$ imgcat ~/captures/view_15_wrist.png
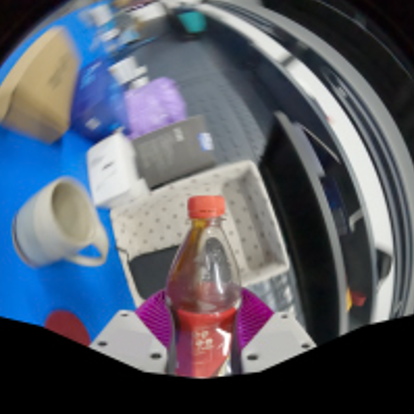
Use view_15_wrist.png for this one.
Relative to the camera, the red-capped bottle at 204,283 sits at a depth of 9.8 centimeters.
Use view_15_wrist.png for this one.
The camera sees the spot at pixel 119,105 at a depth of 35.0 centimeters.
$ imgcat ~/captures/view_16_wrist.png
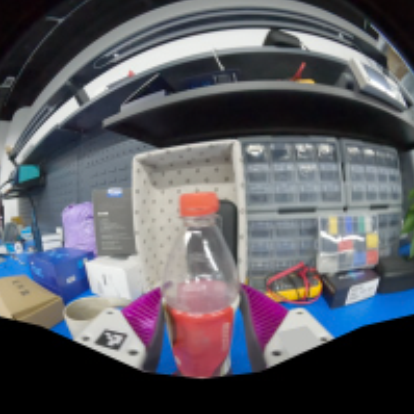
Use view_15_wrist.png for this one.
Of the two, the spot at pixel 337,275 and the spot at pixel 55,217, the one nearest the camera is the spot at pixel 55,217.
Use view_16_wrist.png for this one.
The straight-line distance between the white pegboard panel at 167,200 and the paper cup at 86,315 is 33.6 centimeters.
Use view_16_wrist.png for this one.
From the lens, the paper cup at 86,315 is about 18.5 centimeters away.
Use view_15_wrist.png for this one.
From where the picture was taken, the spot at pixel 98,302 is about 23.4 centimeters away.
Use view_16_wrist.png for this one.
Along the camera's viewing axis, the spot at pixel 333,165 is 36.5 centimeters out.
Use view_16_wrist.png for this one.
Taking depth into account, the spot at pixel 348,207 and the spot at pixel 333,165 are 11.4 centimeters apart.
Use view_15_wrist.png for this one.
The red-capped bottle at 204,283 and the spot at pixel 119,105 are 43.8 centimeters apart.
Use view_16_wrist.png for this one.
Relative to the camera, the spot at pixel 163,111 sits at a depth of 38.0 centimeters.
